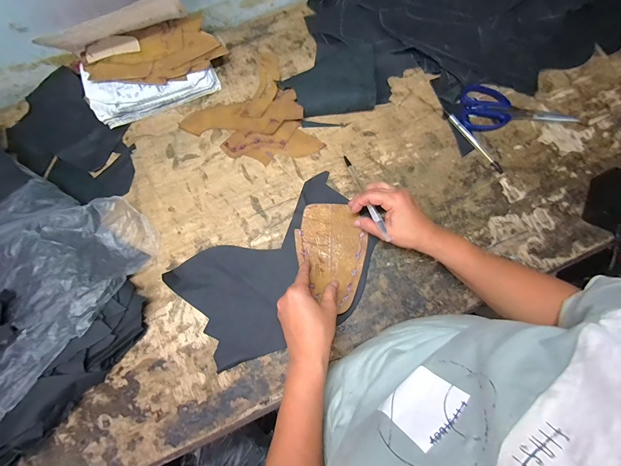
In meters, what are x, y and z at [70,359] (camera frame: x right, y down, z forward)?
(-0.286, 0.151, 0.338)

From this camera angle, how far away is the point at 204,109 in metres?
0.48

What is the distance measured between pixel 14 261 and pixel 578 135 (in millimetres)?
836

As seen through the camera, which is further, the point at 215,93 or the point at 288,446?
the point at 215,93

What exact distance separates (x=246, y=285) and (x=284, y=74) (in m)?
0.37

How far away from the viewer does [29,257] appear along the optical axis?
357 millimetres

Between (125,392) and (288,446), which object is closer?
(288,446)

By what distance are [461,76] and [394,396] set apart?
0.51 metres

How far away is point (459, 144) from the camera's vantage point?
462mm

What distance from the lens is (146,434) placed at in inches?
14.23

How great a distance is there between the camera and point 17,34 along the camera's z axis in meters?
0.42

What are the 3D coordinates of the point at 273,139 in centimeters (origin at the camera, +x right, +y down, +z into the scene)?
(-6.1, -15.4, 46.6)

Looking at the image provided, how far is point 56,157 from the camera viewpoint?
45.9 cm

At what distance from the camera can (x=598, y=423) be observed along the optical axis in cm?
16.2

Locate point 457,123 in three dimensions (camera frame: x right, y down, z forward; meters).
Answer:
(0.240, -0.178, 0.462)

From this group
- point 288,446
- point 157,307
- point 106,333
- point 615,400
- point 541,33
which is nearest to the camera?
point 615,400

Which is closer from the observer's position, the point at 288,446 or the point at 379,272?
the point at 288,446

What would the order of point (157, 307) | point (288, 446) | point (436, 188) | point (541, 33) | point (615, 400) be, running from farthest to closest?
point (541, 33), point (436, 188), point (157, 307), point (288, 446), point (615, 400)

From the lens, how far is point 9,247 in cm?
35.7

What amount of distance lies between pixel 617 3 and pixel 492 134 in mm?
369

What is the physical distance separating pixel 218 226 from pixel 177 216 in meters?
0.07

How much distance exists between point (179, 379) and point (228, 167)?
31.3 centimetres

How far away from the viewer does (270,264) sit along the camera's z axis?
0.42 meters
